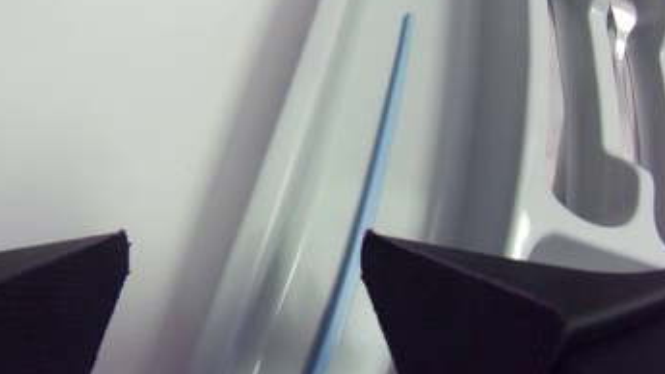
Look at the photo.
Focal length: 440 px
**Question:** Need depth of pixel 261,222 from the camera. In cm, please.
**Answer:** I'd estimate 12.4 cm.

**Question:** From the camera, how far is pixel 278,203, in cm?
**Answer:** The depth is 12.6 cm.

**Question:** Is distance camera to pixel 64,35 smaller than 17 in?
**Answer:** yes

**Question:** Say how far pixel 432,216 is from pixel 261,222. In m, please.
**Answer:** The distance is about 0.083 m.

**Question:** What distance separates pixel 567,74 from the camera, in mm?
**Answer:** Looks like 214 mm.

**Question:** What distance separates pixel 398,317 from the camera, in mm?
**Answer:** Depth: 93 mm.

